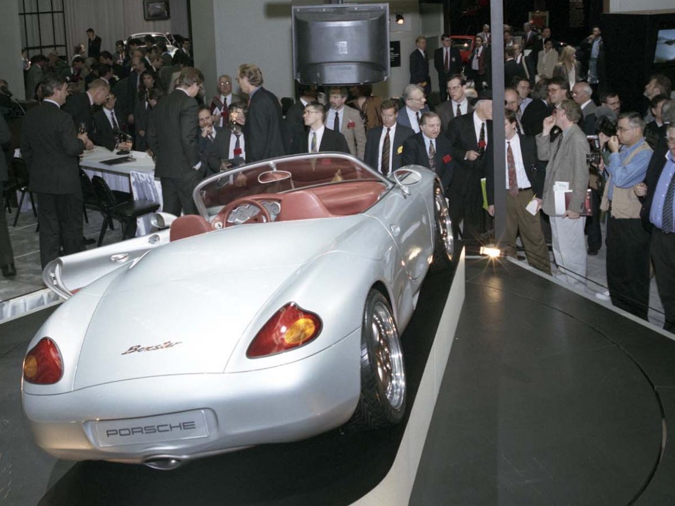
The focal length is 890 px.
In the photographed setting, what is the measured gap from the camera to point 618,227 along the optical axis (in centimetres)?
628

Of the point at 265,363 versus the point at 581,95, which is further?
the point at 581,95

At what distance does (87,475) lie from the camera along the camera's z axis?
3.35 metres

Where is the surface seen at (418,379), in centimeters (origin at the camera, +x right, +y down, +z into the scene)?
(33, 51, 363)

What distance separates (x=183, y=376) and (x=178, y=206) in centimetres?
533

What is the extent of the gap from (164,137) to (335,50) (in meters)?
1.79

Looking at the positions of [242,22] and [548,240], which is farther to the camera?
[242,22]

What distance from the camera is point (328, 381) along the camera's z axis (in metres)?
2.88

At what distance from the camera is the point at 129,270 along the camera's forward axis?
3601 millimetres

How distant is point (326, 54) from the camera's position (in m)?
6.89

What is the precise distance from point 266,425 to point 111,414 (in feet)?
1.66

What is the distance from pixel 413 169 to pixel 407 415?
2.13m

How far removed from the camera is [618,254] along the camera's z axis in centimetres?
633

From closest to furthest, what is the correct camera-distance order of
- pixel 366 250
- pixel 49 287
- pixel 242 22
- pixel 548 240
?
pixel 366 250 < pixel 49 287 < pixel 548 240 < pixel 242 22

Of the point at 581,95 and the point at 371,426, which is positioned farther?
the point at 581,95

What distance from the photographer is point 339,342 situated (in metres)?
2.95

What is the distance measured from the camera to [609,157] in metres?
7.98

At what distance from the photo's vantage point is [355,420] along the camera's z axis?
3.15m

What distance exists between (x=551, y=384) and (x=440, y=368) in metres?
0.53

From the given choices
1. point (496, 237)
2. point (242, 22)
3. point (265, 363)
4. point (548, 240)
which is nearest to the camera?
point (265, 363)

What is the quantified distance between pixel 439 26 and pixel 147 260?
14.3 metres

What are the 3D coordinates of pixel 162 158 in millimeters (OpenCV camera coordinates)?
(-1543, -831, 7775)

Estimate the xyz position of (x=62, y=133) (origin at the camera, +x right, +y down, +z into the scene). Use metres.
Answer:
(-2.18, -0.95, 6.98)
